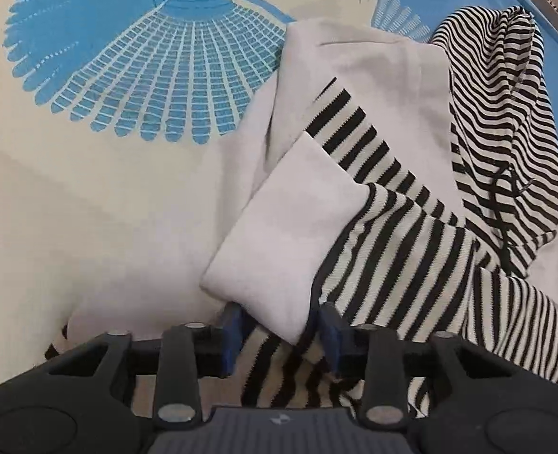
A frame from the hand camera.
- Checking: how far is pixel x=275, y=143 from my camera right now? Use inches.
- About 8.1 inches
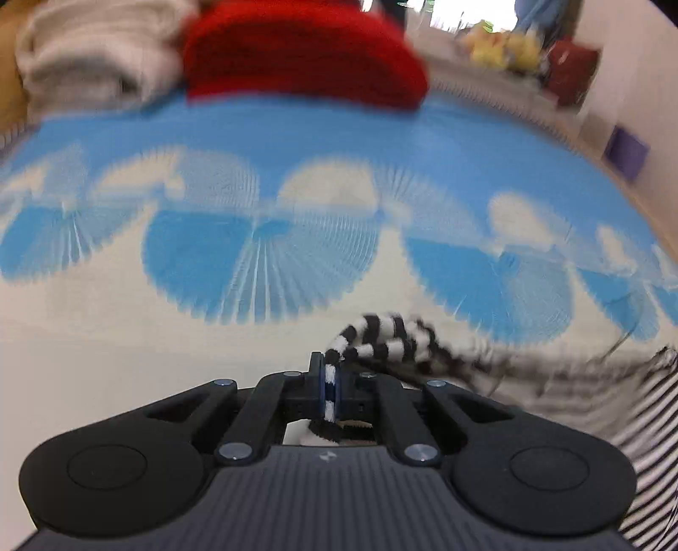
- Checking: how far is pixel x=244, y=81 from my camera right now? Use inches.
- About 23.6 inches
